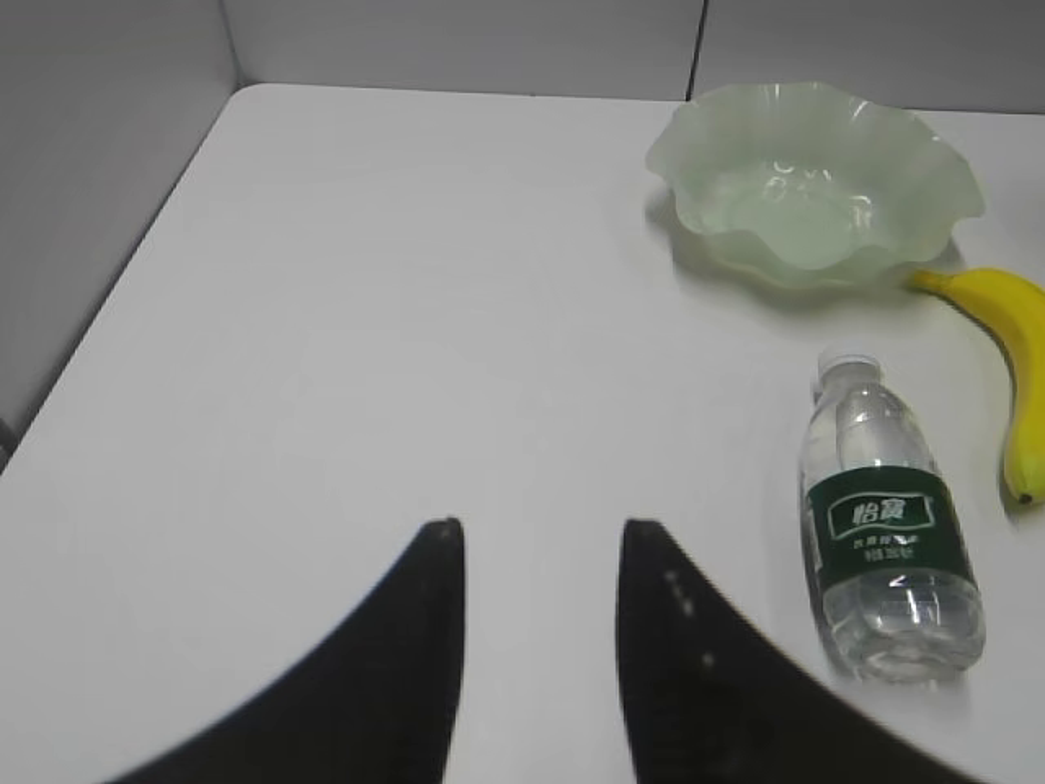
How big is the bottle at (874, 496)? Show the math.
Real size ≈ 17.3 cm
Opposite edges: (840, 352), (919, 679)
Size in the image = √((919 - 840)² + (679 - 352)²) = 336 px
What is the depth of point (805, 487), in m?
0.41
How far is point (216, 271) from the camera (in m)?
0.54
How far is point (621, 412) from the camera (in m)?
0.46
